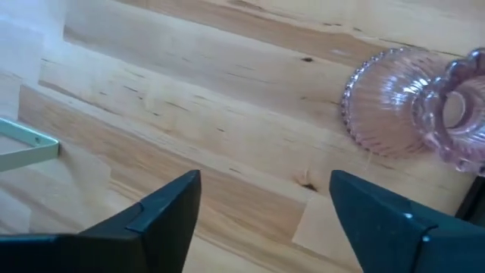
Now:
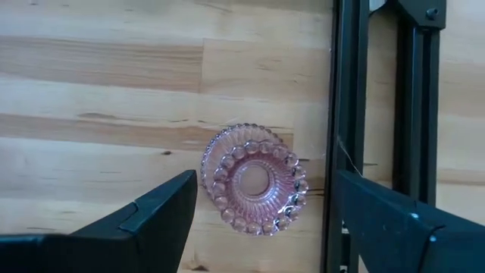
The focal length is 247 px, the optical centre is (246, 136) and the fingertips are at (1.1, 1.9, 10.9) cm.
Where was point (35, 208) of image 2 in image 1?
[174, 84]
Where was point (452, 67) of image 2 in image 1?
out of view
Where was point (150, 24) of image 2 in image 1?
out of view
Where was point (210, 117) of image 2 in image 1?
[369, 26]
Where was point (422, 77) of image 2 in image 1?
out of view
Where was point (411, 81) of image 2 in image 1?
out of view
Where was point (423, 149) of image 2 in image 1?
out of view
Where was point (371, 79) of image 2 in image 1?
out of view
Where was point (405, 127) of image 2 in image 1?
out of view
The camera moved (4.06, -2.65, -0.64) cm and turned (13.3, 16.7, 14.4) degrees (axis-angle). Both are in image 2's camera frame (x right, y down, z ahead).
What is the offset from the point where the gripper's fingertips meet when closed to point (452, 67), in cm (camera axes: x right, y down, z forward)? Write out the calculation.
Match in image 1: out of view, so can't triangulate
Depth ≈ 19.3 cm
Right of the camera ≈ 16.3 cm
Down from the camera ≈ -5.5 cm
From the fingertips = (right, down, depth) - fingertips = (16.3, -5.5, 19.3) - (1.1, 1.9, 10.9) = (15.2, -7.4, 8.4) cm
Between the fingers? no
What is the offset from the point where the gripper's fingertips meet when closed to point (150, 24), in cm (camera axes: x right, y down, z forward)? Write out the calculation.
Match in image 1: out of view, so can't triangulate
Depth ≈ 18.3 cm
Right of the camera = (x - centre x) × depth / focal length = (150 - 246) × 18.3 / 247 = -7.1 cm
Down from the camera = (y - centre y) × depth / focal length = (24 - 136) × 18.3 / 247 = -8.3 cm
From the fingertips = (right, down, depth) - fingertips = (-7.1, -8.3, 18.3) - (1.1, 1.9, 10.9) = (-8.2, -10.2, 7.4) cm
Between the fingers? no
